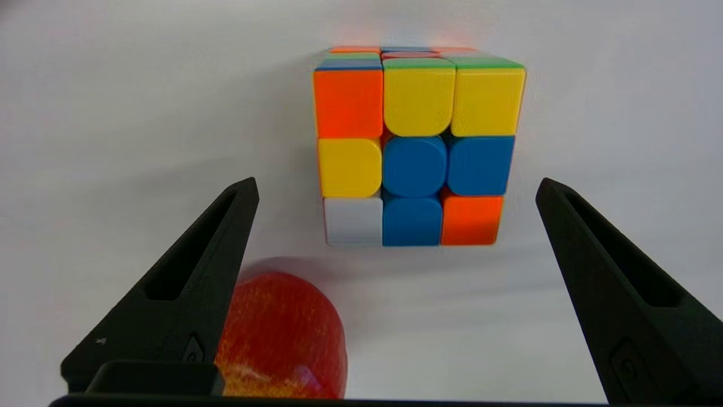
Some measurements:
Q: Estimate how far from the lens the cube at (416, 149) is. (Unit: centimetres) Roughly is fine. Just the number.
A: 13
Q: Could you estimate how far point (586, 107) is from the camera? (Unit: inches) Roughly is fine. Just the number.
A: 8
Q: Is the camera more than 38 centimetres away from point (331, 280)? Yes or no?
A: no
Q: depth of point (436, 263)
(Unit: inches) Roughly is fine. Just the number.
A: 9
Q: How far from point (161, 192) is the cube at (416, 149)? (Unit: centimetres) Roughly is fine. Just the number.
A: 16
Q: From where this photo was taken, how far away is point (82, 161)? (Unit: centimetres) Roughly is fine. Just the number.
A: 20
